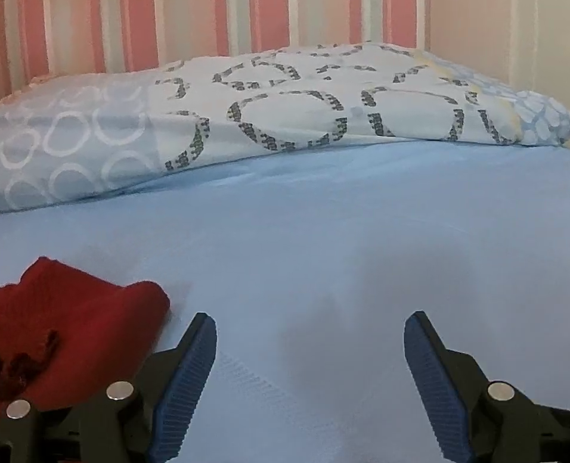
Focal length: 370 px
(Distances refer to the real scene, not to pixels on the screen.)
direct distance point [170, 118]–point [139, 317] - 34.6 cm
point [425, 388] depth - 8.8 cm
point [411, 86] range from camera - 58.9 cm
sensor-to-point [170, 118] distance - 49.7 cm
